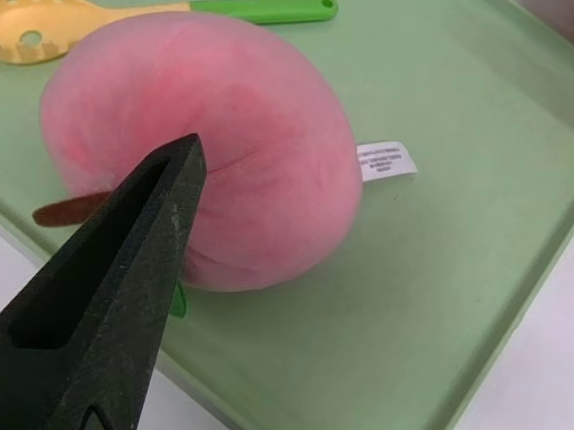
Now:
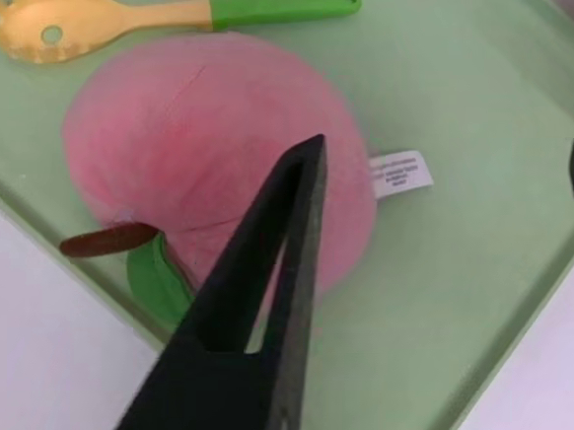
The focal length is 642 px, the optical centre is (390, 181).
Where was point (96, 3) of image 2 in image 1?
[76, 7]
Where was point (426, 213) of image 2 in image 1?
[411, 200]
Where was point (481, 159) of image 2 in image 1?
[464, 151]
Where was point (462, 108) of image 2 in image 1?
[441, 105]
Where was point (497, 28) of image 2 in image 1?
[470, 32]
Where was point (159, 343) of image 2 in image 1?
hidden
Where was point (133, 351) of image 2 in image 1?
hidden
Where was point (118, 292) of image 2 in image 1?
hidden
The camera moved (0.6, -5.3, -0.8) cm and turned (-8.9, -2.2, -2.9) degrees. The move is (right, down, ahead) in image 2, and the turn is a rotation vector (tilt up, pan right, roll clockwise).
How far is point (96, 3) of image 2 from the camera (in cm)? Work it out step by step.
In image 1: (76, 7)
Lens distortion: small
With the camera's turn undone = (76, 7) rotated by (8.9, 2.2, 2.9) degrees = (101, -117)
Parallax in y = -117 - 3 = -120 px
Pixels from centre = -117 - 181 = -298 px
Depth = (focal length · move down - pixels from centre · move ahead) / parallax = (642 · (-5.3) - (-298) · (-0.8)) / (-120) = (-3402.6 - 238.4) / (-120) = -3641 / (-120) = 30.3 cm
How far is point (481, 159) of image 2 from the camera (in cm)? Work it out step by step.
In image 1: (464, 151)
Lens distortion: small
With the camera's turn undone = (464, 151) rotated by (8.9, 2.2, 2.9) degrees = (495, 54)
Parallax in y = 54 - 159 = -105 px
Pixels from centre = 54 - 181 = -127 px
Depth = (focal length · move down - pixels from centre · move ahead) / parallax = (642 · (-5.3) - (-127) · (-0.8)) / (-105) = (-3402.6 - 101.6) / (-105) = -3504.2 / (-105) = 33.4 cm
